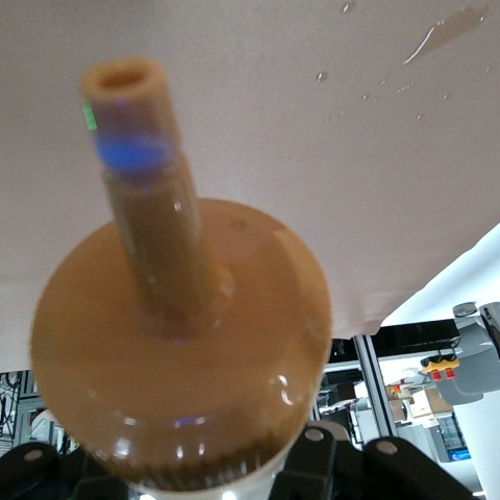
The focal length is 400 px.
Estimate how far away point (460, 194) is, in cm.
57.6
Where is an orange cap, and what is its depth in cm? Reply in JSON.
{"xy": [185, 354], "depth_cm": 9.7}
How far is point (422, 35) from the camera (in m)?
0.34
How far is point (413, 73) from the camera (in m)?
0.37
